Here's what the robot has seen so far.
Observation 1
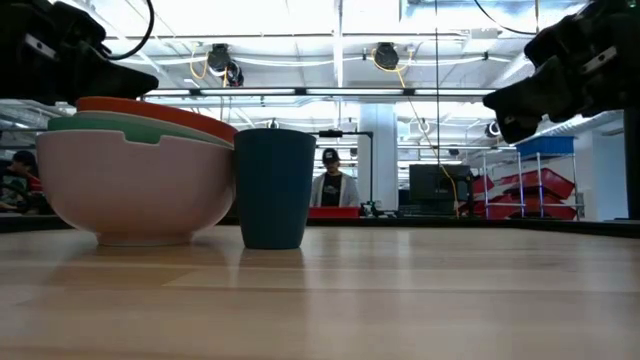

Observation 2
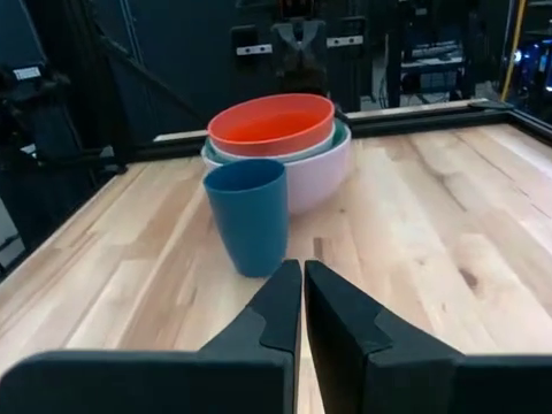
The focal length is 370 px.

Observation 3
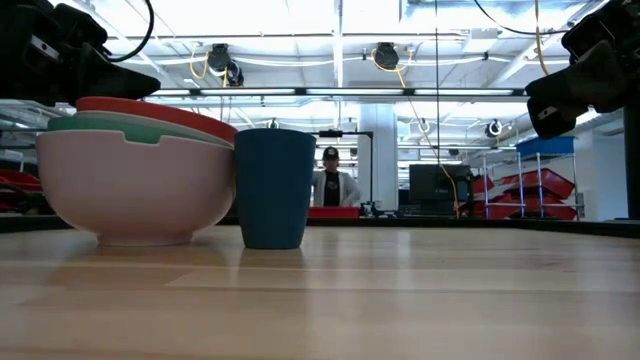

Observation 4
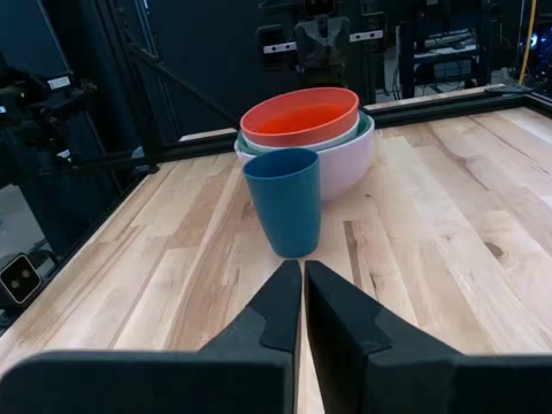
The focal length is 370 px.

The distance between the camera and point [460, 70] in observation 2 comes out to 2503 mm.
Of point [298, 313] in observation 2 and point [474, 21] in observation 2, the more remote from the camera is point [474, 21] in observation 2.
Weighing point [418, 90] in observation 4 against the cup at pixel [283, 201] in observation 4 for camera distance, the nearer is the cup at pixel [283, 201] in observation 4.
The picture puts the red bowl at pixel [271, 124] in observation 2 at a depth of 504 mm.
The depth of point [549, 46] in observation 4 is 3331 mm.
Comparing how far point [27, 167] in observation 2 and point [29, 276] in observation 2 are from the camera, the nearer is point [29, 276] in observation 2.
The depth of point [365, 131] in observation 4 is 453 mm.
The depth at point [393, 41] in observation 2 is 2508 mm.
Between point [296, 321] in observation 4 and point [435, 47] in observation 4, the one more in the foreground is point [296, 321] in observation 4.
